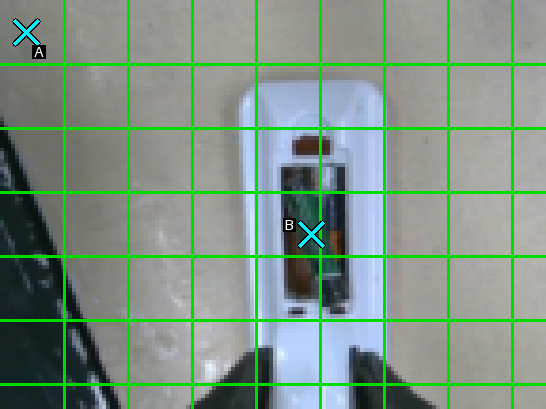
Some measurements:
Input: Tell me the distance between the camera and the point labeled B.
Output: 19.2 cm
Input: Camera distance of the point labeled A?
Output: 21.3 cm
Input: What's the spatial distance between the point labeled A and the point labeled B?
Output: 12.2 cm
